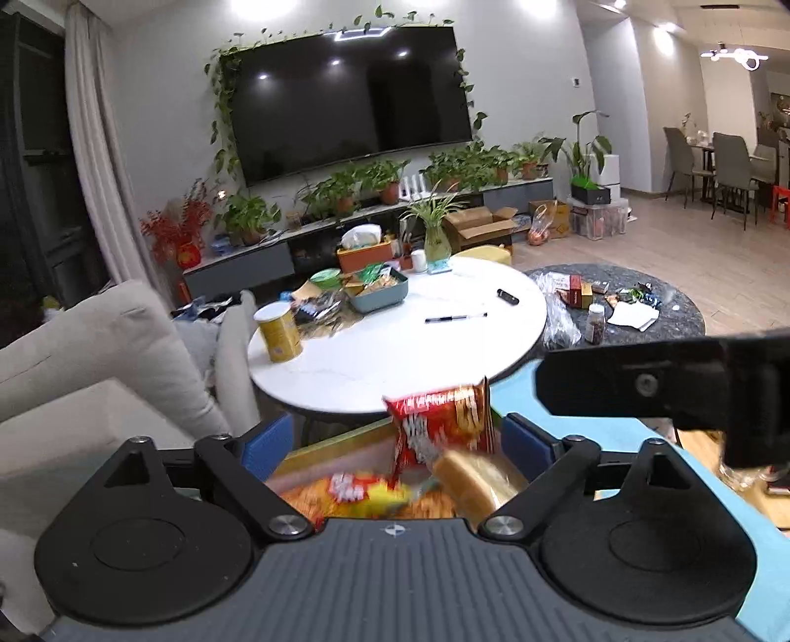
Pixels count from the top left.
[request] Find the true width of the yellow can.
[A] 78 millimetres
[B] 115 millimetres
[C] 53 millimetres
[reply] A
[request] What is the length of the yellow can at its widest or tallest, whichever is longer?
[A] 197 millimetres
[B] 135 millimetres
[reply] B
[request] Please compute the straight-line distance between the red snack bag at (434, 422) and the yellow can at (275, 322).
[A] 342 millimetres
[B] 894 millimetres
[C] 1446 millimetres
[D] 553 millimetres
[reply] D
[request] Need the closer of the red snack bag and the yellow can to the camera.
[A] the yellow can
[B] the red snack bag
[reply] B
